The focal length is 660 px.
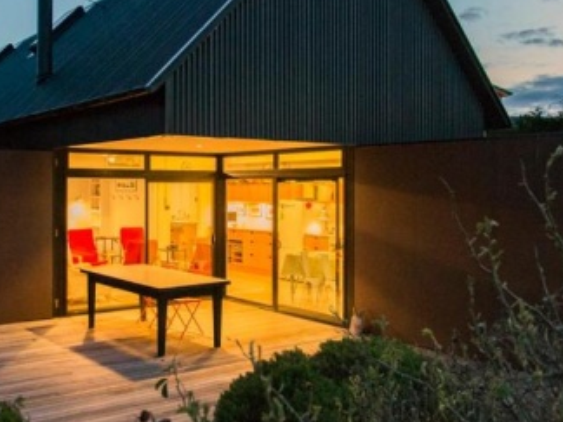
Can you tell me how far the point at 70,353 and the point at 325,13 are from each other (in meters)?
5.79

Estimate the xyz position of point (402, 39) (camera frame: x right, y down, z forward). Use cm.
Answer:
(183, -267, 1046)

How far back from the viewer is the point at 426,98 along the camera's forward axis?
1093cm

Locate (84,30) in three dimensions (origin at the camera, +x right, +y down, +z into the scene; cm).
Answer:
(-399, -367, 1279)

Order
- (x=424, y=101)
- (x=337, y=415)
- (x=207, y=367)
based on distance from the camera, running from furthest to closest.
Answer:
(x=424, y=101) → (x=207, y=367) → (x=337, y=415)

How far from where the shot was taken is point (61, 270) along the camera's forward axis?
10050 mm

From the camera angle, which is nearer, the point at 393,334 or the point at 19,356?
the point at 19,356

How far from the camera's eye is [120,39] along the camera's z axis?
402 inches

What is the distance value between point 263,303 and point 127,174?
313 cm

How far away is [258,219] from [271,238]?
1.58ft

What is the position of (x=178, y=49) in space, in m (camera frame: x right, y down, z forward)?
(-1.25, -1.96, 7.79)

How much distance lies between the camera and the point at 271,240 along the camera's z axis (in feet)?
35.6

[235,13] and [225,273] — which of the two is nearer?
[235,13]

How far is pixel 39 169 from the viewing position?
385 inches

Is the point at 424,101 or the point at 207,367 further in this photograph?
the point at 424,101

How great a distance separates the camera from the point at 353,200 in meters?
9.65

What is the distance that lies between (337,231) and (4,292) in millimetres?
5071

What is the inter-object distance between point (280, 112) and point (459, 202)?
8.25ft

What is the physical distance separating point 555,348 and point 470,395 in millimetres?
447

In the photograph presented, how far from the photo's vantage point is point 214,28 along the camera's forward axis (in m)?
8.04

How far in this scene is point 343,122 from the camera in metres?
9.57

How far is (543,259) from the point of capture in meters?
7.73

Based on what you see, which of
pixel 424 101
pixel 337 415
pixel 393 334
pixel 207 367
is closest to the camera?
pixel 337 415
